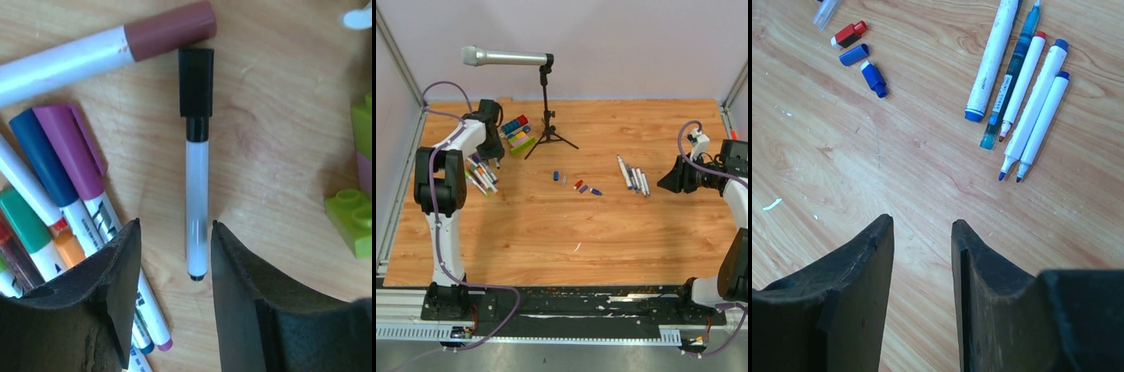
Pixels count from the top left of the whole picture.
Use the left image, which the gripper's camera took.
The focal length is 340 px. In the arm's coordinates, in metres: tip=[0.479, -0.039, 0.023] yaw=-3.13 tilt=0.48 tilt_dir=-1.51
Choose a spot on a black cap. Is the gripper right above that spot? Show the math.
Black cap: at (196, 83)
Where the gripper would land: (177, 219)
Error right in the picture ≈ 0.007 m
Error up in the picture ≈ 0.063 m
Picture right, in the arm's axes = (cos(yaw), sin(yaw)) = (cos(-3.13), sin(-3.13)) = (-1.000, -0.012)
Picture up, in the arm's axes = (-sin(yaw), cos(yaw)) = (0.012, -1.000)
Move = error right × picture right + error up × picture up = 0.007 × (-1.000, -0.012) + 0.063 × (0.012, -1.000) = (-0.006, -0.063) m
New position = tip + move = (0.479, -0.039) + (-0.006, -0.063) = (0.473, -0.102) m
Distance to move = √((-0.006)² + (-0.063)²) = 0.063 m
Lined up (within 0.02 m)? 0.063 ≥ 0.02, so no
